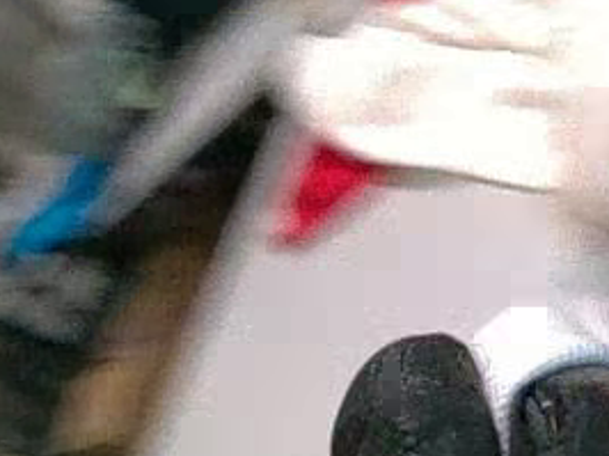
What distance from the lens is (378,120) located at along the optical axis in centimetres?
68.0

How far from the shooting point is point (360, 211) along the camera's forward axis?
2.301ft

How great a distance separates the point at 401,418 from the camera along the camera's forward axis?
2.97 inches

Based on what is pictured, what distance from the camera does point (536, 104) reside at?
1.692 feet

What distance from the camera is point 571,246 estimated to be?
45.1 centimetres

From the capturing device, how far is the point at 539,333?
90mm

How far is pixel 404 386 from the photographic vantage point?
0.264 feet

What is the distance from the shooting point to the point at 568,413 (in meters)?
0.076

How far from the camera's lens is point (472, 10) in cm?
60.0
